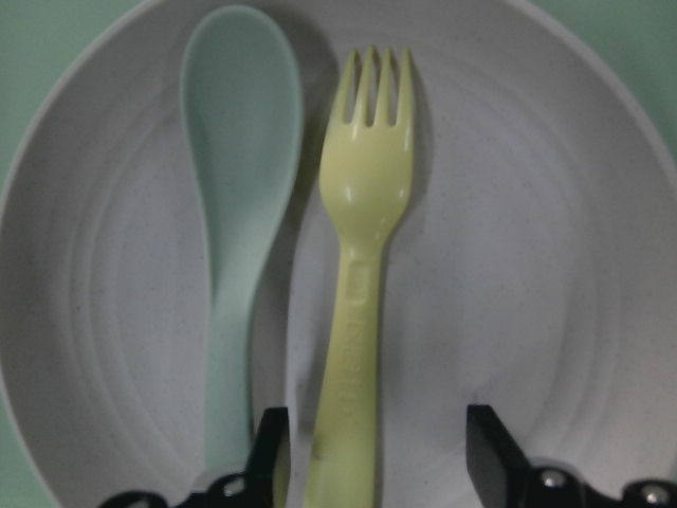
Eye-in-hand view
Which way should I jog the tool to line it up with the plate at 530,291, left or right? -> right
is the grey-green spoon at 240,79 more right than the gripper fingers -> no
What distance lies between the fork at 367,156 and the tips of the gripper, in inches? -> 3.5 in
